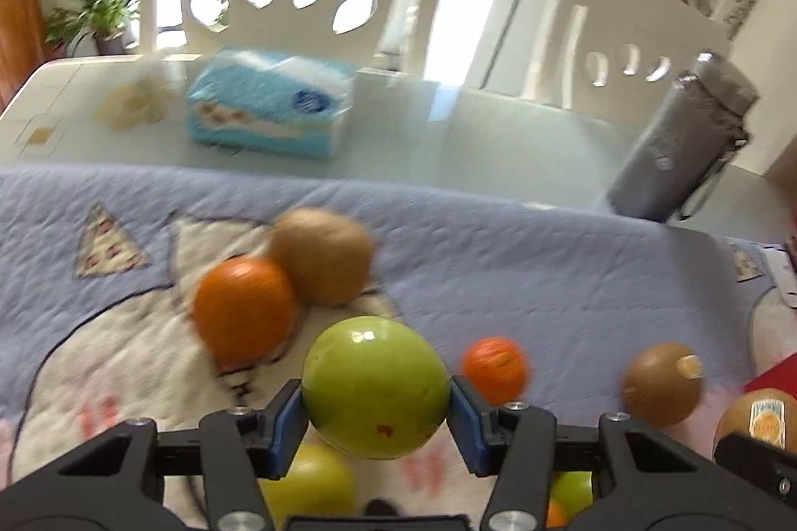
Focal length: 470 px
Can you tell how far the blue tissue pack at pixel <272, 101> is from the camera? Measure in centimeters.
34.9
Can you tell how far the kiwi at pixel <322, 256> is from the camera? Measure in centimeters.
25.8
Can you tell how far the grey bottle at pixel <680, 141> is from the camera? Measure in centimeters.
33.5
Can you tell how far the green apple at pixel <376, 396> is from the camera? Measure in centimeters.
12.4
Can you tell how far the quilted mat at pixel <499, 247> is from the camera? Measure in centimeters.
33.0
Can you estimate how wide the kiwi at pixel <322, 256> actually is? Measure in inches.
2.4
